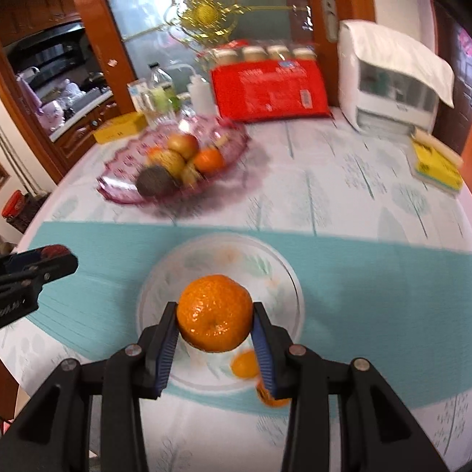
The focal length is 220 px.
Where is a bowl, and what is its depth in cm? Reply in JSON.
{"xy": [117, 187], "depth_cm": 35.8}
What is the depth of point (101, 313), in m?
0.277
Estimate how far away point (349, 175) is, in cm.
33.0
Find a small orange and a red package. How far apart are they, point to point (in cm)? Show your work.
Small orange: at (208, 161), depth ~ 33.2 cm
Red package: at (268, 89), depth ~ 40.8 cm
Gap across the image ~ 27.1 cm
Depth gap = 40.8 - 33.2 = 7.6 cm
Total distance = sqrt(gap across the image**2 + depth gap**2) = sqrt(27.1**2 + 7.6**2) = 28.1 cm
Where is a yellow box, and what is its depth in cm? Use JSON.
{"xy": [131, 123], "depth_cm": 56.1}
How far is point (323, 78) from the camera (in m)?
0.435
